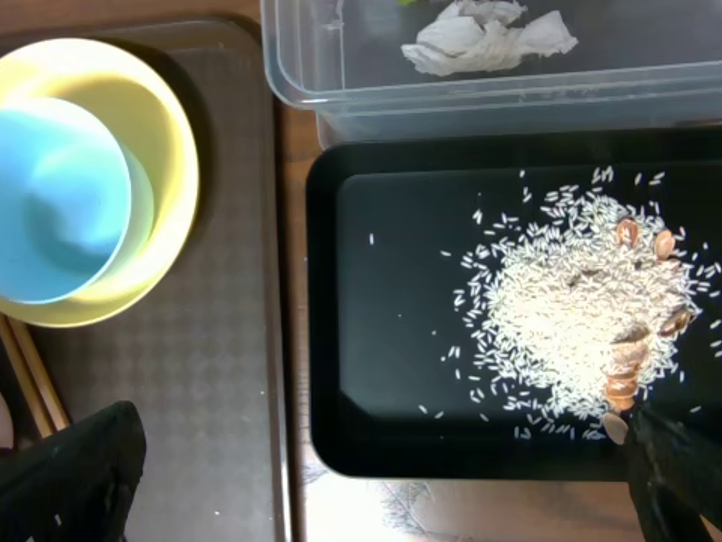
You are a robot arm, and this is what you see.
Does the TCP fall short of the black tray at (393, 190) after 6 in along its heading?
Yep.
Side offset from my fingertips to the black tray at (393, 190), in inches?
Probably 0.3 in right.
